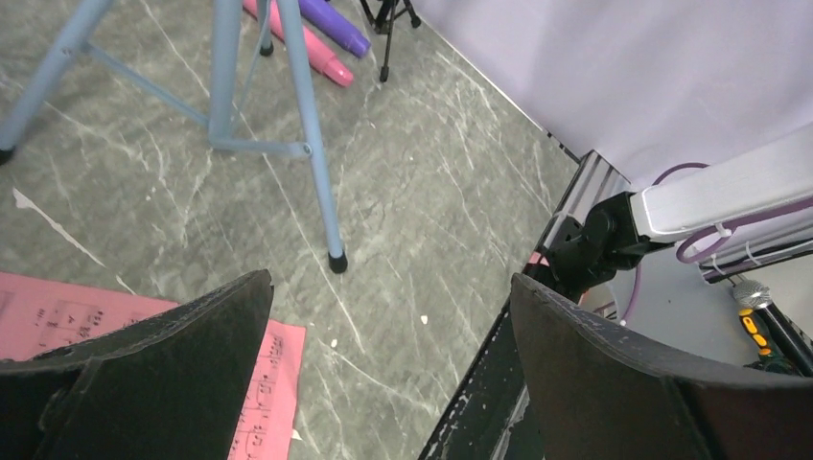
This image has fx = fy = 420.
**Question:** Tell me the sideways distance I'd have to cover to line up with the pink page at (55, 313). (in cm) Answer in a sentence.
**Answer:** Compared with the fingertips, the pink page at (55, 313) sits off to the side by 27.5 centimeters left.

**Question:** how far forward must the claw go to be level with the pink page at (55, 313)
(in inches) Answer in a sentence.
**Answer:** Along the gripper's pointing direction, the pink page at (55, 313) lies ahead of the fingertips by 2.9 inches.

